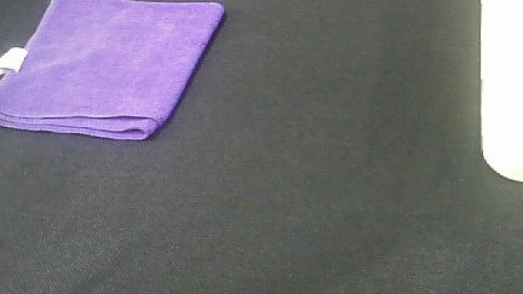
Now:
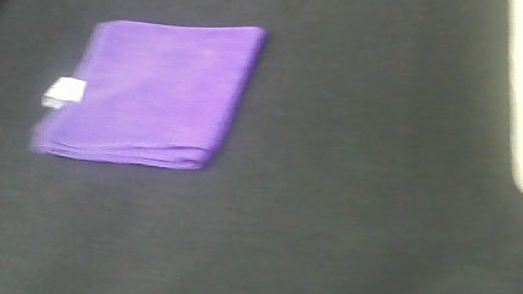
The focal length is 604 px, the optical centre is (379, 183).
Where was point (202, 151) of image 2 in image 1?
[152, 122]
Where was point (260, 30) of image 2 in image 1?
[220, 6]
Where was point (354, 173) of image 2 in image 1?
[312, 146]
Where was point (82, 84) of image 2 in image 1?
[25, 53]
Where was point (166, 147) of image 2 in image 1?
[112, 117]
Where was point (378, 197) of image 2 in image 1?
[336, 170]
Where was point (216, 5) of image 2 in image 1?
out of view
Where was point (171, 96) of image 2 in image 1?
[122, 67]
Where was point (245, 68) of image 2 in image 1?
[202, 42]
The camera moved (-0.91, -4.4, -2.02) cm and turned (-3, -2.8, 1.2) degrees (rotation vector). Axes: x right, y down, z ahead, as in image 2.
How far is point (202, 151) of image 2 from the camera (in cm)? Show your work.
In image 1: (152, 122)
Lens distortion: small
Without the rotation = (152, 122) rotated by (3, 2.8, -1.2) degrees = (182, 96)
Disparity in y = 96 − 151 = -55 px
Pixels from centre = 96 − 183 = -87 px
Depth = (focal length × move down − pixels from centre × move ahead) / disparity = (604 × (-4.4) − (-87) × (-2.02)) / (-55) = (-2657.6 − 175.74) / (-55) = -2833.34 / (-55) = 51.5 cm
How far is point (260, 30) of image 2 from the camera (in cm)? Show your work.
In image 1: (220, 6)
Lens distortion: small
Without the rotation = (220, 6) rotated by (3, 2.8, -1.2) degrees = (245, -23)
Disparity in y = -23 − 30 = -53 px
Pixels from centre = -23 − 183 = -206 px
Depth = (focal length × move down − pixels from centre × move ahead) / disparity = (604 × (-4.4) − (-206) × (-2.02)) / (-53) = (-2657.6 − 416.12) / (-53) = -3073.72 / (-53) = 58.0 cm
